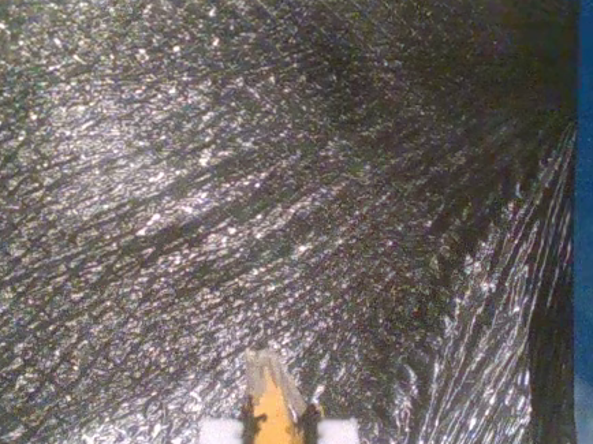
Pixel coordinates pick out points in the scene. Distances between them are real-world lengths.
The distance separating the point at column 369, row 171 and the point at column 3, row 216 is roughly 0.144 metres.
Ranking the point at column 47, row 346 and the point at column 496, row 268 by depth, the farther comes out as the point at column 496, row 268.
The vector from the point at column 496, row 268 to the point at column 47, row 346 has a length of 0.188 metres.
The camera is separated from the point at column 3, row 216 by 0.305 metres.
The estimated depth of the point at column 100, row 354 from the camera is 0.315 metres.
